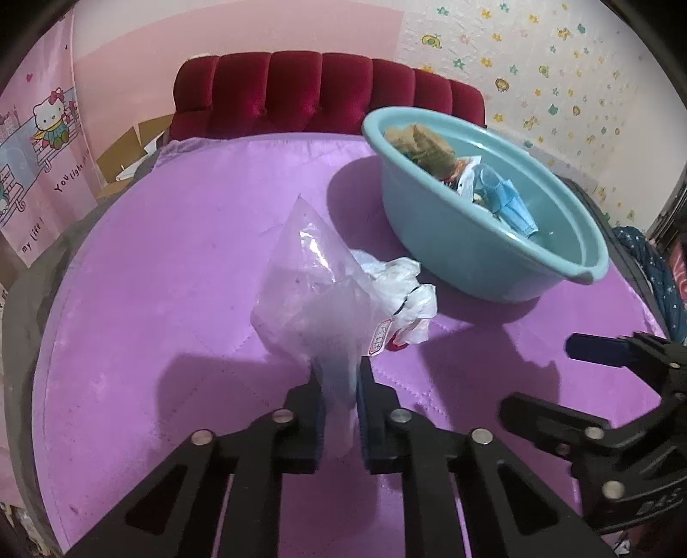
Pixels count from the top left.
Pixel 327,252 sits 12.4 centimeters from the camera.
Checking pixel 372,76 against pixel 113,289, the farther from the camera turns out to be pixel 372,76.
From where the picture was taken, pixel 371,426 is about 7.5 centimeters away.
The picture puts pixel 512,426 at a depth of 8.3 centimeters.
